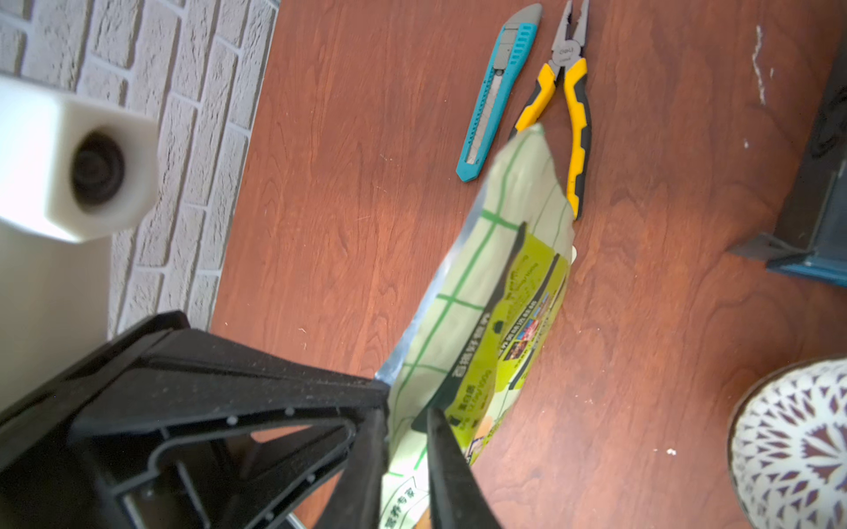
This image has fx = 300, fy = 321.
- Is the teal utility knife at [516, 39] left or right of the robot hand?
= right
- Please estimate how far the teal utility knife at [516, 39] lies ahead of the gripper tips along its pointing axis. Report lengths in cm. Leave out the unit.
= 27.8
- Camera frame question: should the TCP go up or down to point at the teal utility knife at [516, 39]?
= up
